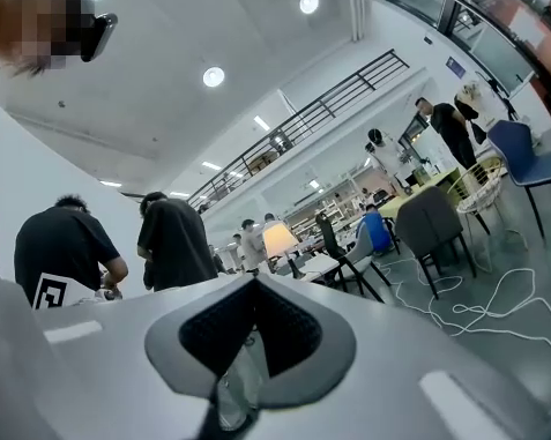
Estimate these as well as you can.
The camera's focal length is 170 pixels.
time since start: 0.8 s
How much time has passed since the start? 0.8 s have passed since the start.
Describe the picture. A tilted wide-angle view past a dark gripper shows a large indoor workspace with several people, chairs, tables, a glowing table lamp, white cables on the floor and a railed upper level.
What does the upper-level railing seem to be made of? Dark painted metal
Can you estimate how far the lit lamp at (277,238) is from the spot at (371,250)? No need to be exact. Approximately 1.0 metres.
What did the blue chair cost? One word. Unknown
